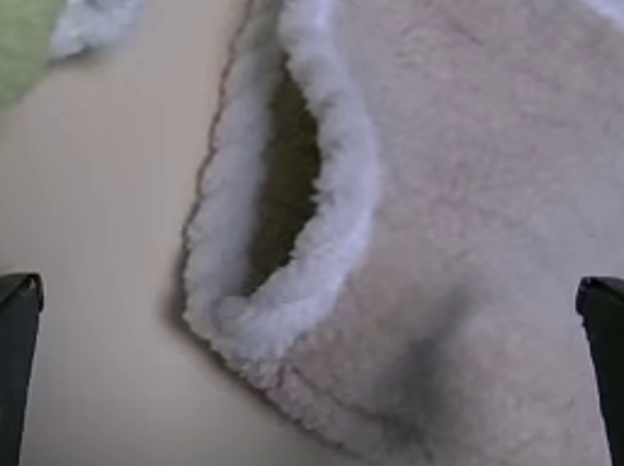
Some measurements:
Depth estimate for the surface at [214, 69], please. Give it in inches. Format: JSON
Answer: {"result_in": 6.3}
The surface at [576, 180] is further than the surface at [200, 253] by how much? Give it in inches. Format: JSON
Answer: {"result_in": 2.3}
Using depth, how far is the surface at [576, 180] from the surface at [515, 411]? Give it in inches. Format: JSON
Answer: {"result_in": 2.2}
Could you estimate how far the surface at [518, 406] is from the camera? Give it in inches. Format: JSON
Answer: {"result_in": 7.1}
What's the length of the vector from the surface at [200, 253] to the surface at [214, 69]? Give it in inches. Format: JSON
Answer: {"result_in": 1.3}
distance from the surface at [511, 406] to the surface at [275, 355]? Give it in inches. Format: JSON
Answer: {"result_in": 2.2}
